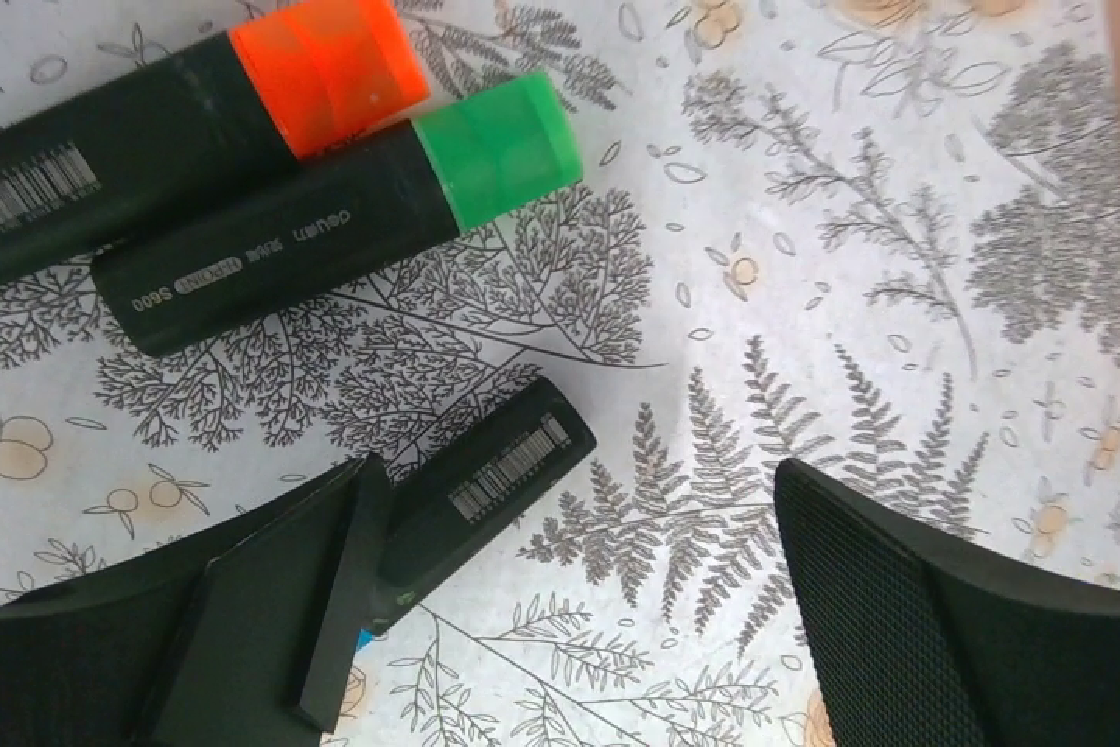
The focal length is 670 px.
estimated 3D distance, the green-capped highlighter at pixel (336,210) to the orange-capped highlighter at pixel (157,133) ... 4cm.
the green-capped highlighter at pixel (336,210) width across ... 3cm.
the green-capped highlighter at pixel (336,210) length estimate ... 10cm.
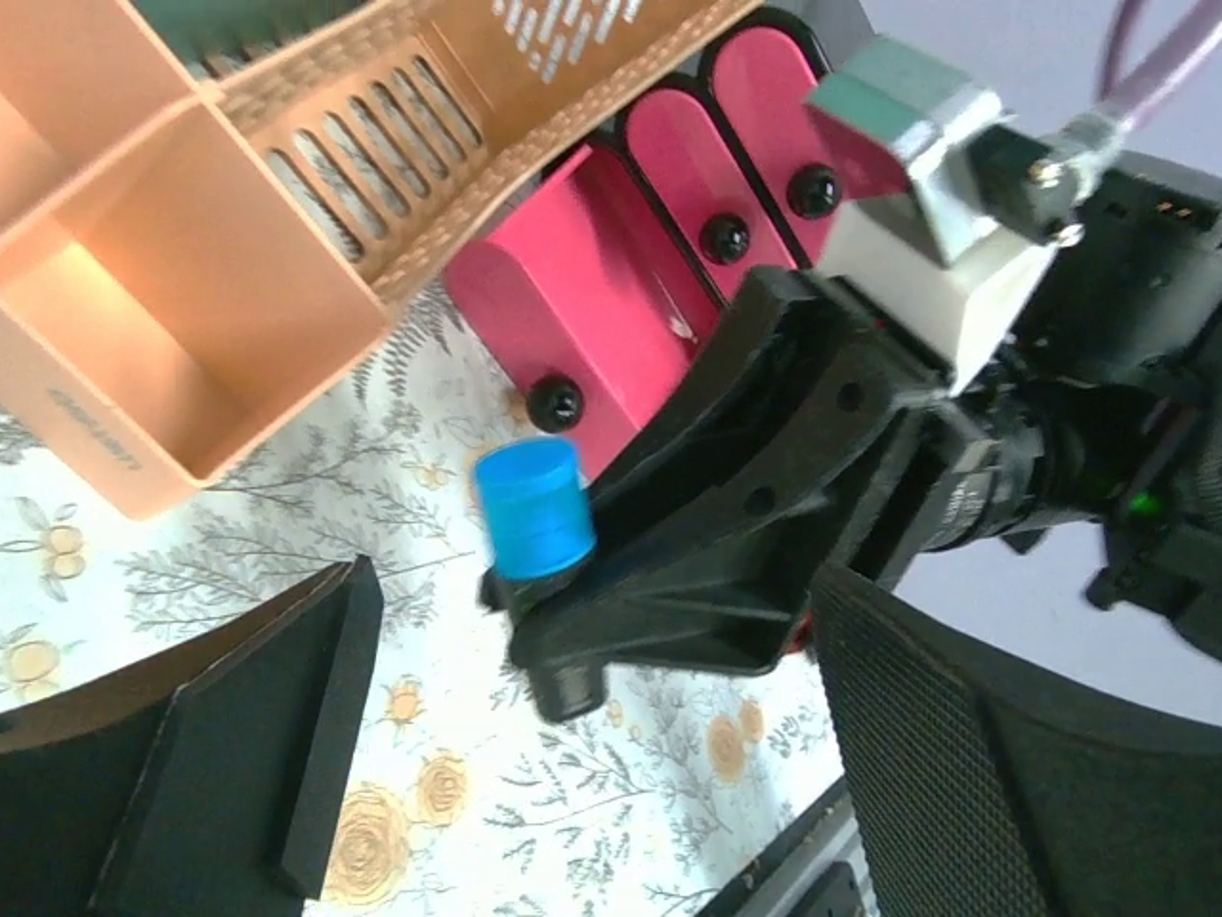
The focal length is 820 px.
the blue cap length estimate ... 3cm.
